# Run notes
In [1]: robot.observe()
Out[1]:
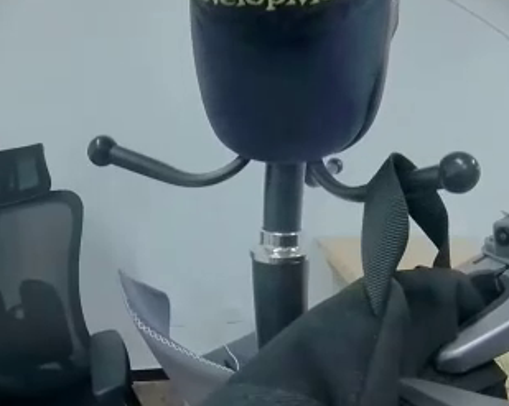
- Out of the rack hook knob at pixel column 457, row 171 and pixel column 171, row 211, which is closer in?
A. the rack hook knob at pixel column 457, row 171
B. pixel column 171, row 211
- A.
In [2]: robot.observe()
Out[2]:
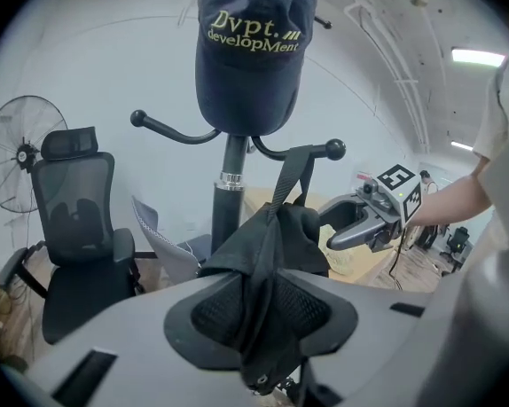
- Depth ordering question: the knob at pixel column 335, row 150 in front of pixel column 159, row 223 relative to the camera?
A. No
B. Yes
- B.
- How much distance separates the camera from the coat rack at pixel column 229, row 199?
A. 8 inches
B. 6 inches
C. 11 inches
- A.
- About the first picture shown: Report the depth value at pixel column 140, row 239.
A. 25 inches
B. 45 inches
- B.
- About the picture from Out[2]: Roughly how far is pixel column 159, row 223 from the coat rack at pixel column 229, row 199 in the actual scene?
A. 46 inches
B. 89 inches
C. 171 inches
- A.
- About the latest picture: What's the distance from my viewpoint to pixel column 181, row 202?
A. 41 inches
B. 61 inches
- A.
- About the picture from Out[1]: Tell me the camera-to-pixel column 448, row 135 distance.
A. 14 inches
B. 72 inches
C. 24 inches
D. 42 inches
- D.
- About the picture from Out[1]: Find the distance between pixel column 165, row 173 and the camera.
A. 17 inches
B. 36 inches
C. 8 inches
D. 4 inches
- C.
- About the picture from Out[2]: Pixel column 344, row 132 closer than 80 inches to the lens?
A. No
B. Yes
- B.
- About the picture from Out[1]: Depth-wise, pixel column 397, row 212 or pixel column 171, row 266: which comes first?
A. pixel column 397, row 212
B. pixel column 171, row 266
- A.
